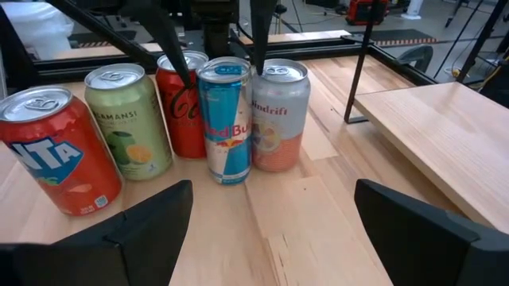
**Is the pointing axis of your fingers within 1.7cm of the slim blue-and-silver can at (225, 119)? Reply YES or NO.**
NO

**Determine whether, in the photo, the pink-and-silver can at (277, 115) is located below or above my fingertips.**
The pink-and-silver can at (277, 115) appears above the fingertips in the photo.

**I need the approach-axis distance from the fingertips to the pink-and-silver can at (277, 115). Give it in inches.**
6.4in.

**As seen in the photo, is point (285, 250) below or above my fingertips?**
In the photo, point (285, 250) is below the fingertips.

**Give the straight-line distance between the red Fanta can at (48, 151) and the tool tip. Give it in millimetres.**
Approximately 202mm.

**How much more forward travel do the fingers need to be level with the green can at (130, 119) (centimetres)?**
14.6cm or so.

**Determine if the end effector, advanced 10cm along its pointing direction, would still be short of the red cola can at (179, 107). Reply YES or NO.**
YES

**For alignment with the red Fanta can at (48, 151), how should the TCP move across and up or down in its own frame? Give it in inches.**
You'd move 7.0in left and 0.9in down.

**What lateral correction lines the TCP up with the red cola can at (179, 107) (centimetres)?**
9.0cm left.

